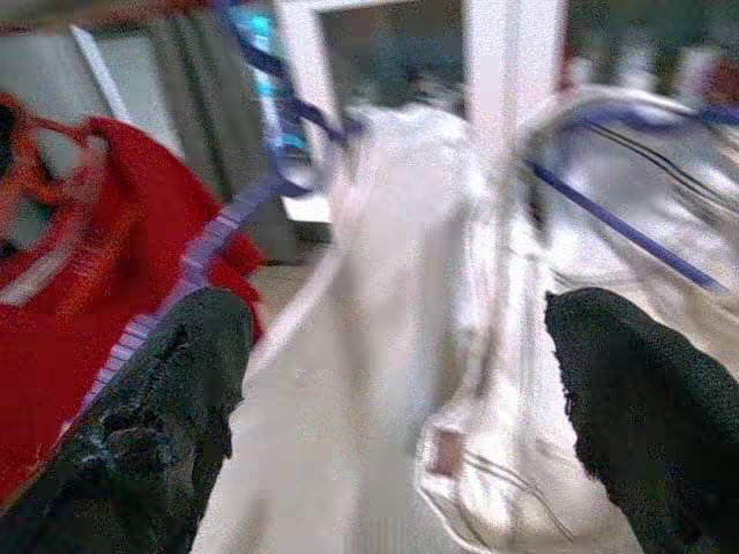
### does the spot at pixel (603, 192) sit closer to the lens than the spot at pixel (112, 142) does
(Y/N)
Y

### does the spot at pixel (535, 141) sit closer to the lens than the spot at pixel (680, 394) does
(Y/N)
N

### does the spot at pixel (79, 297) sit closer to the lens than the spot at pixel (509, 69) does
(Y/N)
Y

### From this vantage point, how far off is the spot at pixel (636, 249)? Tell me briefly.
Seen from the camera, the spot at pixel (636, 249) lies at a depth of 270 mm.

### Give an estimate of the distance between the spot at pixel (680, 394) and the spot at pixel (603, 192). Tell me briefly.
distance from the spot at pixel (680, 394) to the spot at pixel (603, 192) is roughly 228 mm

